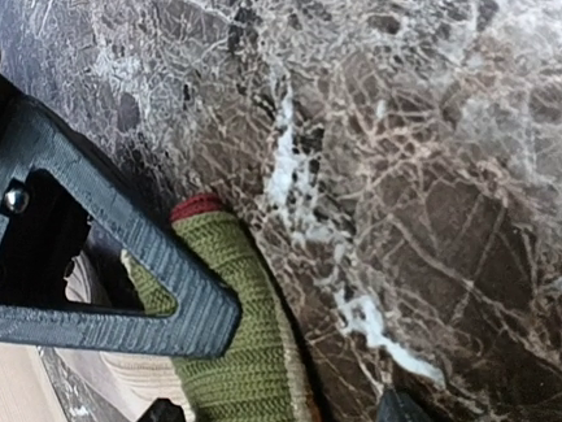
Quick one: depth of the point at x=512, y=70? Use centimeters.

About 7.2 cm.

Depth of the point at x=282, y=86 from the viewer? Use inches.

About 4.3 in.

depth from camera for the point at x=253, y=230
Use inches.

About 4.8 in.

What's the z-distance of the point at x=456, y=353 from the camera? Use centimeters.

About 8.7 cm.

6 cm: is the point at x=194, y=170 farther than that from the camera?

Yes.

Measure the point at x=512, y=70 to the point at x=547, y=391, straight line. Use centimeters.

About 6.3 cm.

